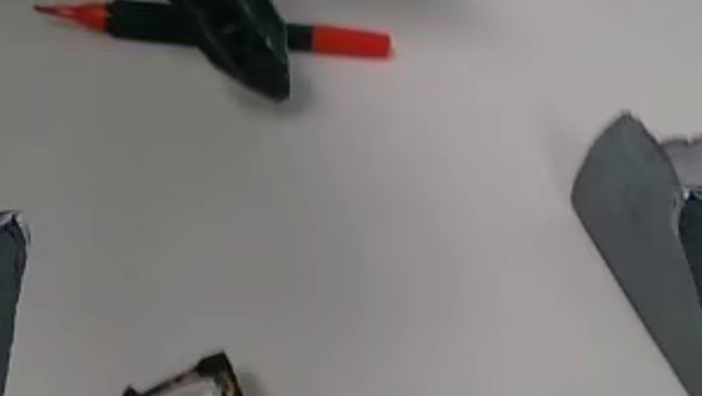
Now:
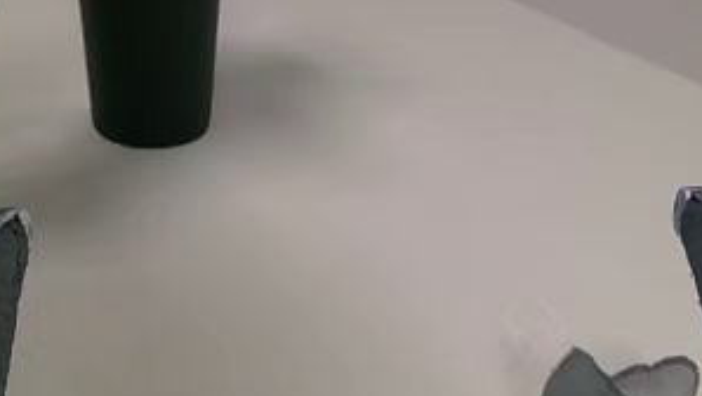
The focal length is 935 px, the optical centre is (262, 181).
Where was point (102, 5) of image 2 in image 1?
out of view
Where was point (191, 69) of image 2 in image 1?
out of view
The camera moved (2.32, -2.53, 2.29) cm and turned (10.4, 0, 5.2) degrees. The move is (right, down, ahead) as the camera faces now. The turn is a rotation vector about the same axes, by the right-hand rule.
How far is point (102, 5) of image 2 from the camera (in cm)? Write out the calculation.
Same point in image 1: out of view, so can't triangulate
Estimated depth ≈ 41.4 cm
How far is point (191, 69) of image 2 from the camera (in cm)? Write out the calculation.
Same point in image 1: out of view, so can't triangulate
Estimated depth ≈ 44.4 cm
